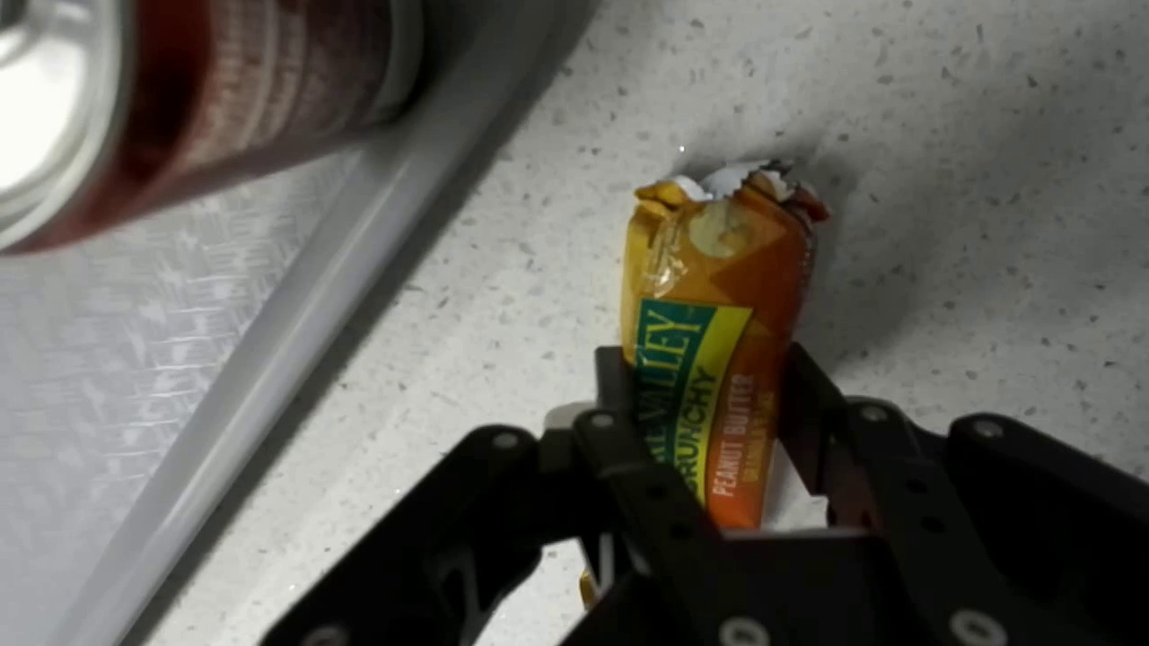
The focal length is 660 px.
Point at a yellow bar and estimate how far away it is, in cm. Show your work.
Position in the image: (719, 260)
Endpoints: (619, 316), (784, 352)
Size in pixels = √((784 - 619)² + (352 - 316)²) = 169 px
Real size ≈ 3.8 cm
Distance from the camera = focal length · real size / size in pixels = 660 · 3.8 / 169 = 14.8 cm
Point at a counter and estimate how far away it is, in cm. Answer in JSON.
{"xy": [969, 224], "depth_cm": 16.6}
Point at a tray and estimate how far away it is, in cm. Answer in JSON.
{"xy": [260, 385], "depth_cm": 16.9}
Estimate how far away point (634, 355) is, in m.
0.152
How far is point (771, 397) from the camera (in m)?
0.153
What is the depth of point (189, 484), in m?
0.185
